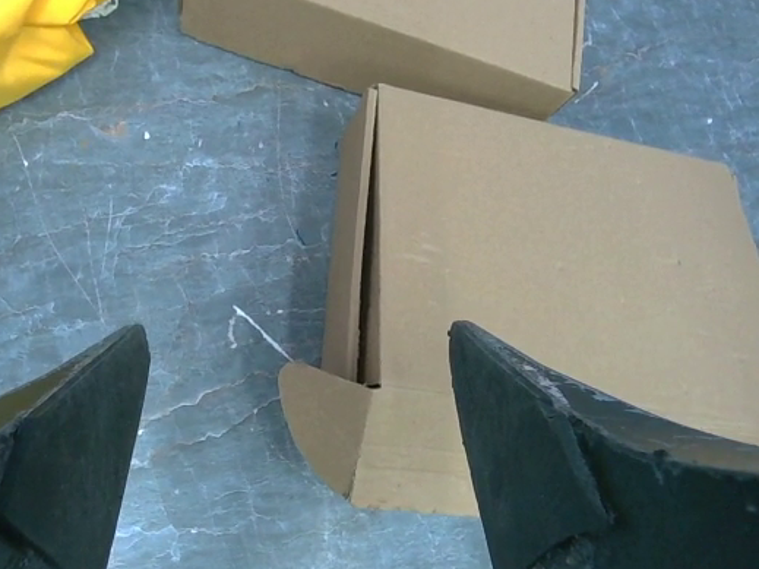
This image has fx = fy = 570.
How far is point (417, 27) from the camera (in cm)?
35.2
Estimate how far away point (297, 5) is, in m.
0.343
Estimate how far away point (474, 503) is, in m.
0.268
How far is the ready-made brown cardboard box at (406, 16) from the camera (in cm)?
38.6
